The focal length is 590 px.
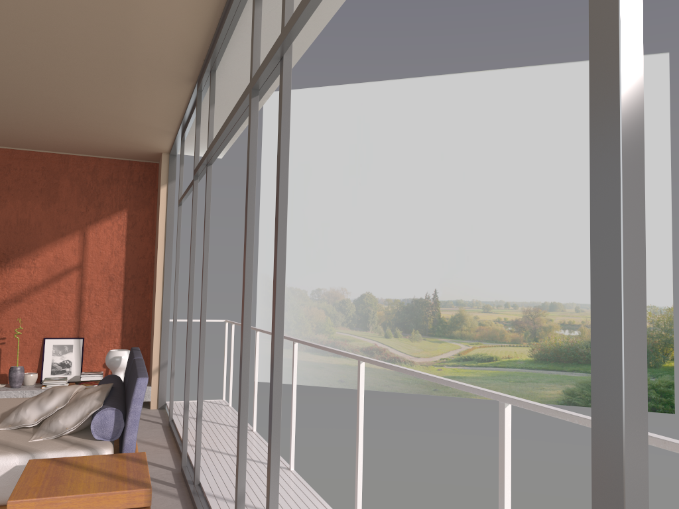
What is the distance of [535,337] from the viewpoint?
71.3 ft

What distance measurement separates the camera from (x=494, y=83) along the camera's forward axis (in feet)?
75.1

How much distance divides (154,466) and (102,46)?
3.27 m

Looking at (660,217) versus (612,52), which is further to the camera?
(660,217)

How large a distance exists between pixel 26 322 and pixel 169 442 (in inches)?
115

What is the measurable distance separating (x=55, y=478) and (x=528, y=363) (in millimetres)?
20987

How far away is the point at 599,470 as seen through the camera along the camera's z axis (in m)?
0.69

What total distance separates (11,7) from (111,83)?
1.31 metres

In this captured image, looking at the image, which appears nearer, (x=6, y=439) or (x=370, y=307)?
(x=6, y=439)

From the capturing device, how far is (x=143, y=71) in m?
4.64

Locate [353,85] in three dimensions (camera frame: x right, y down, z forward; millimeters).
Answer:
(574, -7149, 24812)

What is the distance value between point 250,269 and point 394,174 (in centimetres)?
2167

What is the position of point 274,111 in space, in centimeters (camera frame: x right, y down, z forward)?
(-285, -633, 2592)

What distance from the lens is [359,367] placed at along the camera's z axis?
132 inches

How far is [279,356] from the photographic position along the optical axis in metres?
2.27

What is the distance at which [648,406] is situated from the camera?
20354 millimetres

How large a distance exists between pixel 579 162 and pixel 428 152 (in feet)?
18.5

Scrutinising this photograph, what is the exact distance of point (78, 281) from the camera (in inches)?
294

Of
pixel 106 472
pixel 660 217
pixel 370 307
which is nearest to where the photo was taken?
pixel 106 472

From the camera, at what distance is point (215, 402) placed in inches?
286

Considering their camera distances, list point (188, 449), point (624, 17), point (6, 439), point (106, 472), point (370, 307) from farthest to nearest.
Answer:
point (370, 307), point (188, 449), point (6, 439), point (106, 472), point (624, 17)

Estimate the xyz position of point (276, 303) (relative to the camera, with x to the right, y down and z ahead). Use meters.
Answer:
(-0.25, 0.19, 2.28)

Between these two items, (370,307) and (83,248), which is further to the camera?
(370,307)
